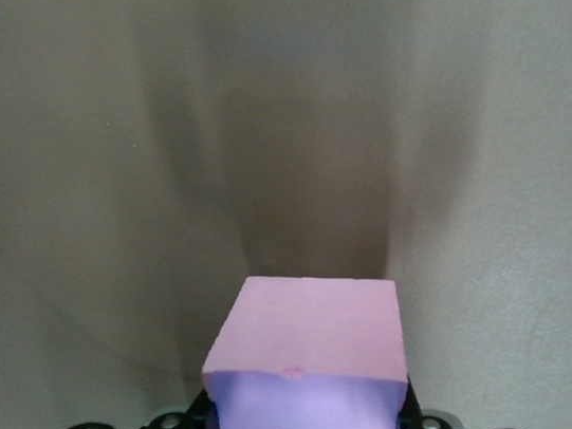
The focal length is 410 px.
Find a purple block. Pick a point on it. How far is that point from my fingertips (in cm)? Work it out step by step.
Where the fingertips would meet: pixel (312, 399), depth ≈ 16.4 cm
Purple block: pixel (306, 379), depth ≈ 12.1 cm
Ahead = object depth - fingertip depth = 12.1 - 16.4 = -4.3 cm
Right of the fingertips ≈ 0.1 cm
Down from the fingertips ≈ -2.2 cm
Distance = sqrt(ahead^2 + right^2 + down^2) = sqrt((-4.3)^2 + 0.1^2 + (-2.2)^2) = 4.8 cm
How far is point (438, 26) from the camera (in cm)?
15.5
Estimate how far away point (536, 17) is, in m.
0.147
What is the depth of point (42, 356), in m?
0.273
